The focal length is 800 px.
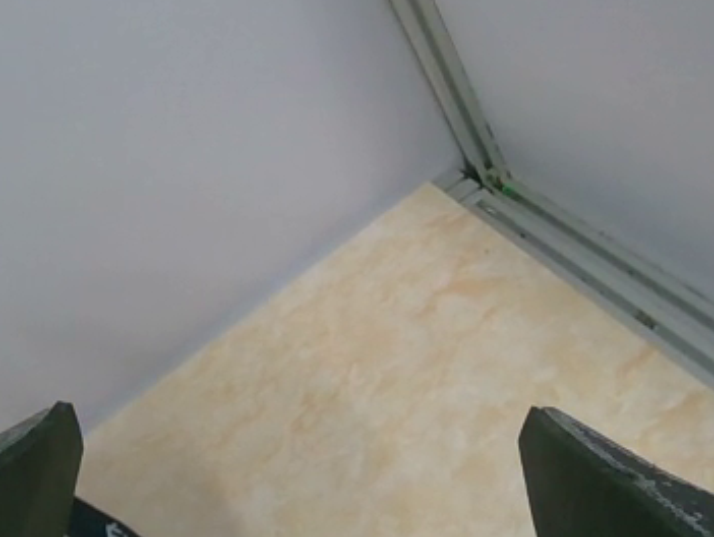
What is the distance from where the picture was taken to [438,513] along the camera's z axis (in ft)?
1.757

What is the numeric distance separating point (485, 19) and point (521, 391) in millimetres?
302

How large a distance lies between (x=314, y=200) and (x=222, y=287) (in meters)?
0.127

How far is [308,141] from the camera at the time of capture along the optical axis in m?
0.773

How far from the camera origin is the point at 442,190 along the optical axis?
825 millimetres

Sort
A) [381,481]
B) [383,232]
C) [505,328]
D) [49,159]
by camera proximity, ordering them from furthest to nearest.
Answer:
1. [383,232]
2. [49,159]
3. [505,328]
4. [381,481]

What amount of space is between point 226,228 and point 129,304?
12.0 centimetres

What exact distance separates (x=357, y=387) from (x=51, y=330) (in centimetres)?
30.8

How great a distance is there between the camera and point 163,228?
0.752 m

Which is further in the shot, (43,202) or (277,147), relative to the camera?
(277,147)

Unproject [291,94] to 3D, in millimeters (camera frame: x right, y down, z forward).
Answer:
(-61, -160, 747)

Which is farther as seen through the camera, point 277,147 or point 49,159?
point 277,147

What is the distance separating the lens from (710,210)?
0.532 m

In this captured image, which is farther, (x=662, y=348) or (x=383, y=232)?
(x=383, y=232)

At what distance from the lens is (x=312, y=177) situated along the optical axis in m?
0.792

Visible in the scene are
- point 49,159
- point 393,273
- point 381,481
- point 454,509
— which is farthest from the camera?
point 393,273

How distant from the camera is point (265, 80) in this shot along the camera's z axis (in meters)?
0.732

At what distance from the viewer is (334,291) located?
0.766 metres

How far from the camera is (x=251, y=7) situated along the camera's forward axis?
0.701 metres

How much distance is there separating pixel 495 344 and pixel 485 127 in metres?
0.272

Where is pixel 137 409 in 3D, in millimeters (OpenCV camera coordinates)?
(-220, 141, 780)

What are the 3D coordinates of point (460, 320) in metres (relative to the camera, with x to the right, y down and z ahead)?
(0.084, 0.043, 0.659)

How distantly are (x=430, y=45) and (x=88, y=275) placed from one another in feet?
1.266
